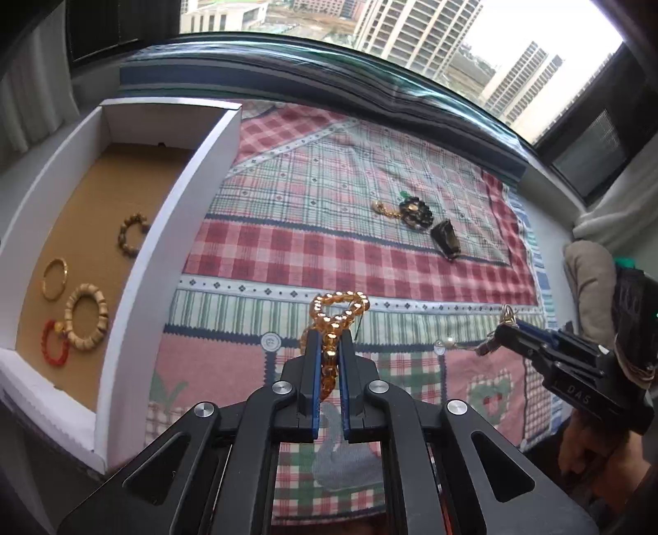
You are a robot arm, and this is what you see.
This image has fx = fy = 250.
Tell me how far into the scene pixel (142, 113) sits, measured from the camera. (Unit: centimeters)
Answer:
28.0
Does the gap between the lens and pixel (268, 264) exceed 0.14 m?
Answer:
Yes.
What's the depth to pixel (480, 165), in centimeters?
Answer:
60.1
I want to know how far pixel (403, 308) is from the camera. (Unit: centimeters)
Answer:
34.9
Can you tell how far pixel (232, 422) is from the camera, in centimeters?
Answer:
6.6
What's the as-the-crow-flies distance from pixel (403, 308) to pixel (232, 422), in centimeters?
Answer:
31.5
